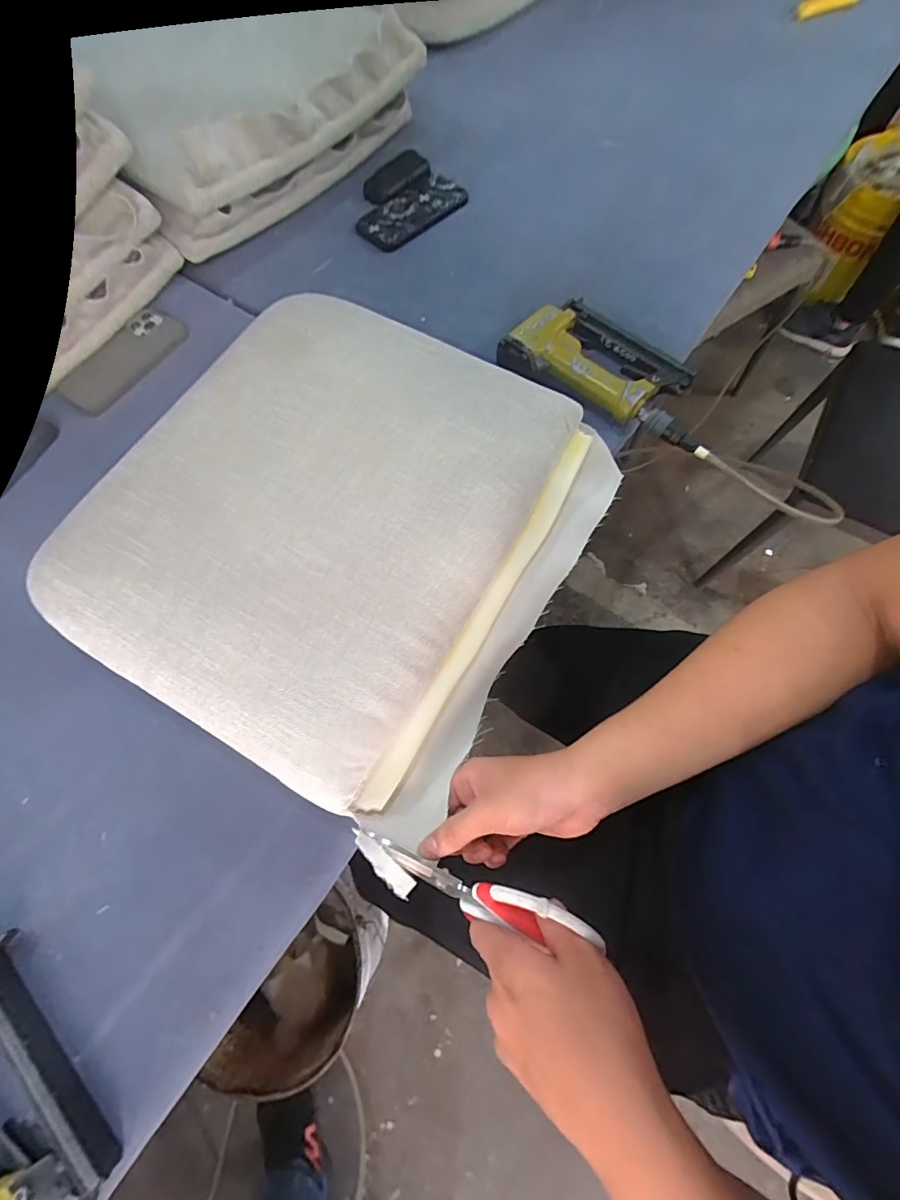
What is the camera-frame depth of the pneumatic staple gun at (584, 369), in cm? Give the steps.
Opposite edges: (497, 347), (701, 447)
Physical size parallel to the image plane ≈ 25.9 cm
Apparent size = √((701 − 497)² + (447 − 347)²) = 227 px
Focal length ≈ 470 px
Depth = focal length × physical size ÷ apparent size = 470 × 25.9 ÷ 227 = 53.6 cm
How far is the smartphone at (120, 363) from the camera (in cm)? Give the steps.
Opposite edges: (71, 406), (174, 318)
Physical size parallel to the image plane ≈ 17.1 cm
Apparent size = √((174 − 71)² + (406 − 318)²) = 135 px
Depth = focal length × physical size ÷ apparent size = 470 × 17.1 ÷ 135 = 59.5 cm
